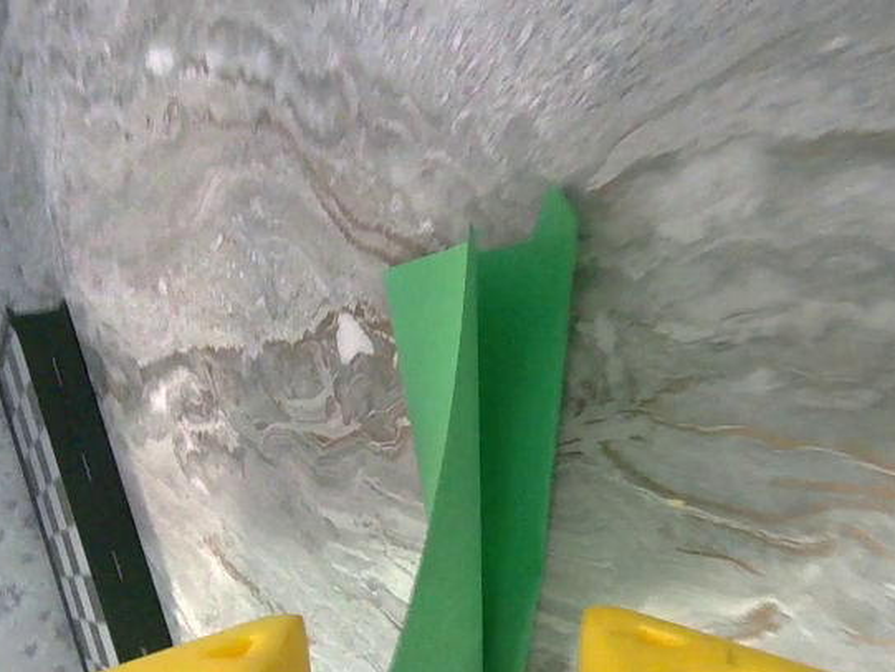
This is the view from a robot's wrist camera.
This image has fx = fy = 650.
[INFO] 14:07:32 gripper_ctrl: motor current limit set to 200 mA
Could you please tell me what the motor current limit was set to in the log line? The motor current limit was set to 200 mA.
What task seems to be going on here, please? Possibly picking up or folding a thin sheet
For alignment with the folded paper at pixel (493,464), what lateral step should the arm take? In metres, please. 0.015 to the right
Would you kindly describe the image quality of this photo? Somewhat grainy and soft, but evenly lit
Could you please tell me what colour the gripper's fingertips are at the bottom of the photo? Bright yellow
